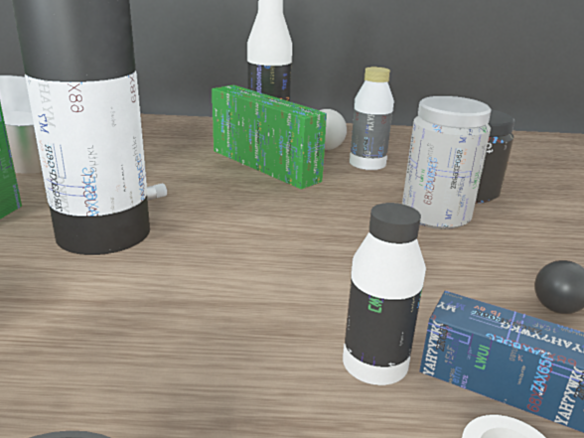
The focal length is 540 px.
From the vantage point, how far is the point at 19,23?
415 mm

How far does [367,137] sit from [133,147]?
0.322 metres

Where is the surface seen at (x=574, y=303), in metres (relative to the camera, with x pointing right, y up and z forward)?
(0.217, -0.065, 0.414)

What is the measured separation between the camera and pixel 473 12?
0.902 m

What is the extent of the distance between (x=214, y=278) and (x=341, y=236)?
14.2cm

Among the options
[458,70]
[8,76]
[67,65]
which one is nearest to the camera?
[67,65]

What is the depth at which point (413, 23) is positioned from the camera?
91.2cm

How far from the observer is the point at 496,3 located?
0.895m

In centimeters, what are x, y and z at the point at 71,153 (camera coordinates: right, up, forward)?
(-18.2, 5.4, 44.7)

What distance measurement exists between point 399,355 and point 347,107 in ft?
2.275

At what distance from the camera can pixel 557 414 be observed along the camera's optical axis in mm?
330

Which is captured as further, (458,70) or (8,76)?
(458,70)

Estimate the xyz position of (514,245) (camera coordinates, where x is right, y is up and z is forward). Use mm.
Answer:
(221, -27, 537)

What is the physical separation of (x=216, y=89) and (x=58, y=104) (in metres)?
0.298

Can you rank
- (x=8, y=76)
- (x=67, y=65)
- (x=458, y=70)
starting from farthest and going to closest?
(x=458, y=70)
(x=8, y=76)
(x=67, y=65)

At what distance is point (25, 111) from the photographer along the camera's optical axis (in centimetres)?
87.0

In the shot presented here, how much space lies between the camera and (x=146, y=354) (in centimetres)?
37.6

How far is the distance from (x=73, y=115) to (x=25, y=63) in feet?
0.178

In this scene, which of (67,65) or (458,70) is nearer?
(67,65)

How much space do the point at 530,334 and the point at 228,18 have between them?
2.476 feet

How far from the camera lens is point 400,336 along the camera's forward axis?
13.46 inches

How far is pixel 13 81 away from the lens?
2.794 ft
